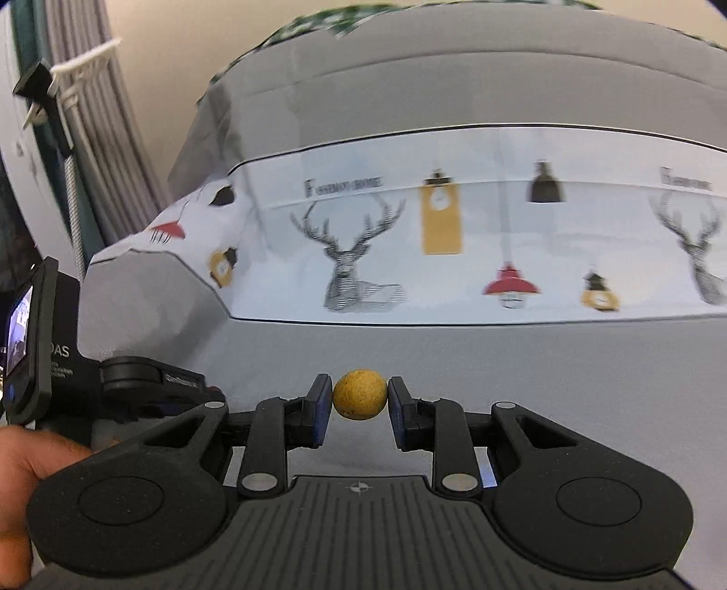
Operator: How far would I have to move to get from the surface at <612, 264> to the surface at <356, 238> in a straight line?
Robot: 41.2 cm.
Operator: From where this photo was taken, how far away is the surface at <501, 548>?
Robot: 3.9 cm.
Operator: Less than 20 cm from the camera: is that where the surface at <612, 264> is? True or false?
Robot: False.
